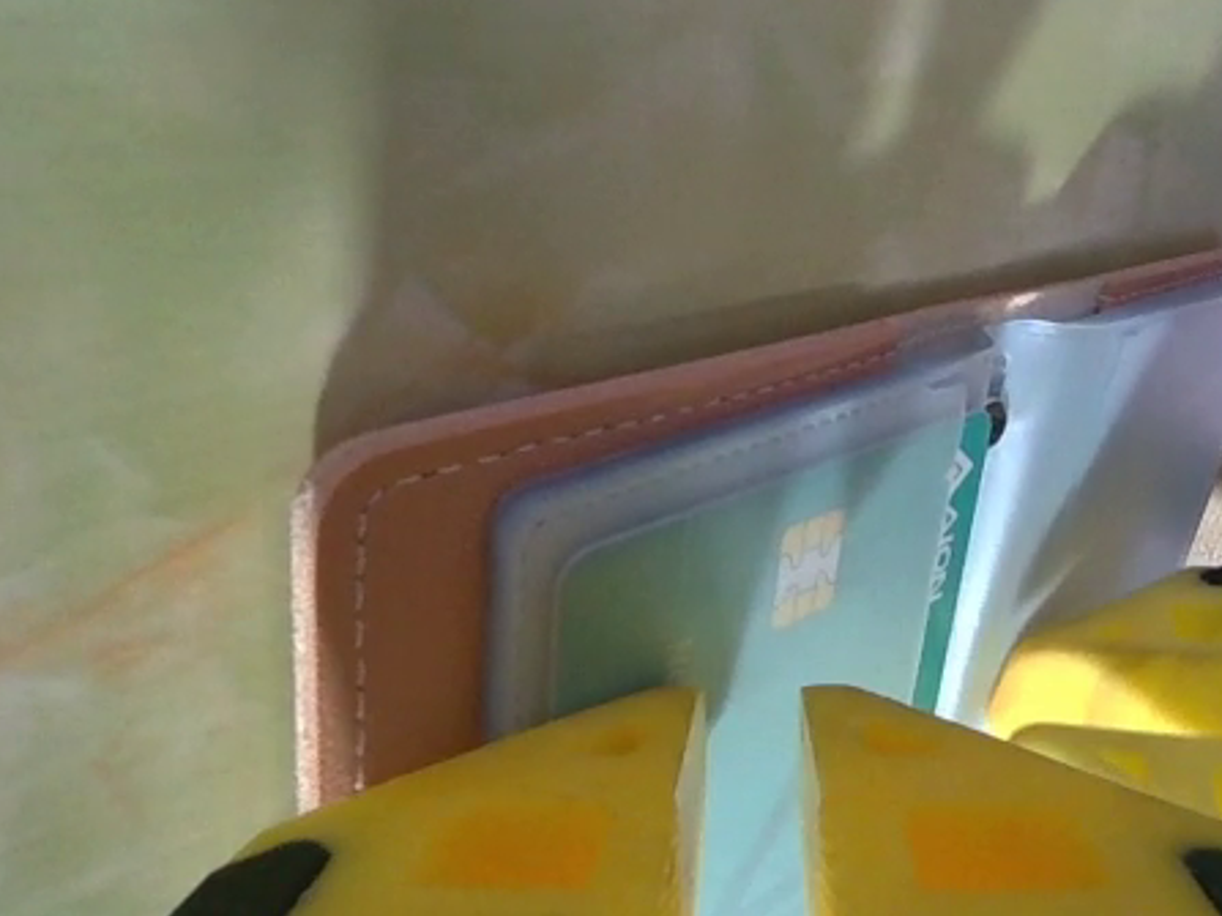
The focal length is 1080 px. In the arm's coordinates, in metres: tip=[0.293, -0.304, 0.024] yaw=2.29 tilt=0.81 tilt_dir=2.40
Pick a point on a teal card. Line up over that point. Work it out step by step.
Teal card: at (807, 567)
Going straight down, the gripper lands at: (743, 666)
Gap right in the picture ≈ 0.008 m
Gap up in the picture ≈ 0.006 m
Picture right, in the arm's axes = (cos(yaw), sin(yaw)) = (cos(2.29), sin(2.29)) = (-0.659, 0.752)
Picture up, in the arm's axes = (-sin(yaw), cos(yaw)) = (-0.752, -0.659)
Move = gap right × picture right + gap up × picture up = 0.008 × (-0.659, 0.752) + 0.006 × (-0.752, -0.659) = (-0.010, 0.002) m
Goal = tip + move = (0.293, -0.304) + (-0.010, 0.002) = (0.283, -0.302) m
Distance to move = √((-0.010)² + 0.002²) = 0.010 m
Lined up before moving (within 0.02 m)? 0.010 < 0.02, so yes
